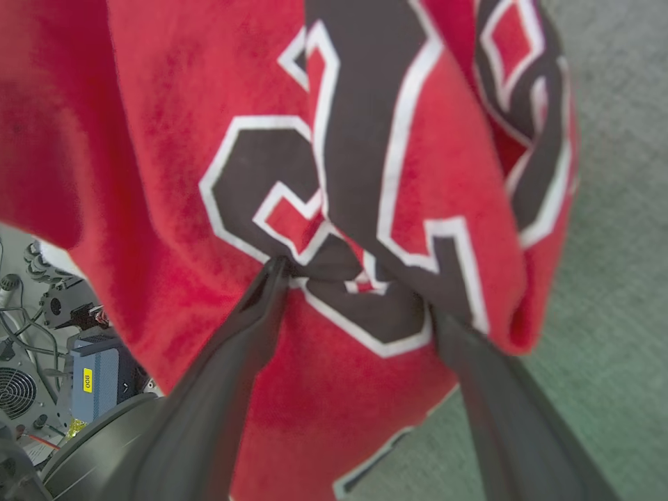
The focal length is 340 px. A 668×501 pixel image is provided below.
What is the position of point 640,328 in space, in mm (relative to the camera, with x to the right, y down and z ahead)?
(64, 16, 66)

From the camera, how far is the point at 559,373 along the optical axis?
7.5 cm

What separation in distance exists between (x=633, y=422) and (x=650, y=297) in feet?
0.094

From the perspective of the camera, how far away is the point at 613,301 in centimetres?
6.8

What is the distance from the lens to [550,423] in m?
0.059

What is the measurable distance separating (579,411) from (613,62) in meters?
0.075

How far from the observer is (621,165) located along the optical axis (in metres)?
0.063

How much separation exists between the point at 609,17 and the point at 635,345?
0.219 feet

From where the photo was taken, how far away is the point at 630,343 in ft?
0.221

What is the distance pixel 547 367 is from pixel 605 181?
0.043m

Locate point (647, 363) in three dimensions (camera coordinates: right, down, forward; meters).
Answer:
(0.066, 0.024, 0.067)

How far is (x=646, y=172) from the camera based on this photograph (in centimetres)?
6.2

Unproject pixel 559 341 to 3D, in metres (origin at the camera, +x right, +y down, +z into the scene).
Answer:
(0.051, 0.020, 0.074)

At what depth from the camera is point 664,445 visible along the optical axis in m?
0.068

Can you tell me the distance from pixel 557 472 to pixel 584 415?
0.030 m

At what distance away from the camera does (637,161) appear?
0.062m

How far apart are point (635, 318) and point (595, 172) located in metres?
0.032

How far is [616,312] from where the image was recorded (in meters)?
0.068
